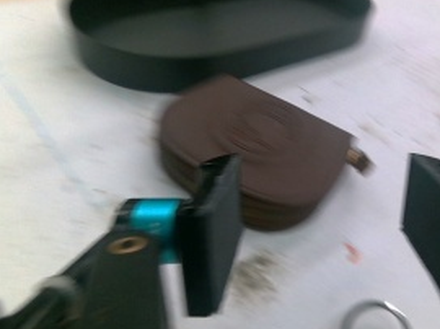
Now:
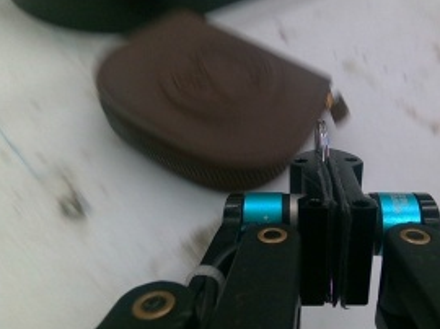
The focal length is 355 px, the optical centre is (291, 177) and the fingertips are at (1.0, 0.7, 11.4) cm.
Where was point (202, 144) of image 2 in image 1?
[248, 183]
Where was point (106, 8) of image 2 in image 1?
[164, 69]
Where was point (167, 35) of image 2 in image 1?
[216, 93]
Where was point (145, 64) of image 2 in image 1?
[199, 115]
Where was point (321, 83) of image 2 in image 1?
[347, 137]
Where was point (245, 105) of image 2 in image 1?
[282, 152]
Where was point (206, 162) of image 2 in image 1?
[251, 198]
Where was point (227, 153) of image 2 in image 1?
[269, 192]
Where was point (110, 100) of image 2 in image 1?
[168, 142]
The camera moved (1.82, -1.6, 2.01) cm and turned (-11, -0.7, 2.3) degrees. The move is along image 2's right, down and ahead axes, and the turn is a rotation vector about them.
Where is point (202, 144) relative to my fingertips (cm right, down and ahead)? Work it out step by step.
Same point in image 1: (248, 183)
Lens distortion: small
Without the rotation = (248, 183) rotated by (11, 0.7, -2.3) degrees = (251, 116)
Disparity in x = 251 − 202 = 49 px
Pixels from centre = 251 − 291 = -40 px
Depth = (focal length × move right − pixels from centre × move ahead) ÷ disparity = (355 × 1.82 − (-40) × 2.01) ÷ 49 = (646.1 − (-80.4)) ÷ 49 = 726.5 ÷ 49 = 14.8 cm
Right of the camera = (x − centre x) × depth ÷ focal length = (202 − 291) × 14.8 ÷ 355 = -3.7 cm
Down from the camera = (y − centre y) × depth ÷ focal length = (144 − 177) × 14.8 ÷ 355 = -1.4 cm
Offset = (right, down, depth) − fingertips = (-3.7, -1.4, 14.8) − (1.0, 0.7, 11.4) = (-4.7, -2.1, 3.4) cm
Would the fingertips close on that exact spot? no
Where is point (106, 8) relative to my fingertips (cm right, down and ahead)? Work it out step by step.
Same point in image 1: (164, 69)
Lens distortion: small
Without the rotation = (164, 69) rotated by (11, 0.7, -2.3) degrees = (153, -5)
Disparity in x = 153 − 106 = 47 px
Pixels from centre = 153 − 291 = -138 px
Depth = (focal length × move right − pixels from centre × move ahead) ÷ disparity = (355 × 1.82 − (-138) × 2.01) ÷ 47 = (646.1 − (-277.38)) ÷ 47 = 923.48 ÷ 47 = 19.6 cm
Right of the camera = (x − centre x) × depth ÷ focal length = (106 − 291) × 19.6 ÷ 355 = -10.2 cm
Down from the camera = (y − centre y) × depth ÷ focal length = (8 − 177) × 19.6 ÷ 355 = -9.3 cm
Offset = (right, down, depth) − fingertips = (-10.2, -9.3, 19.6) − (1.0, 0.7, 11.4) = (-11.2, -10.0, 8.2) cm
Would the fingertips close on that exact spot? no
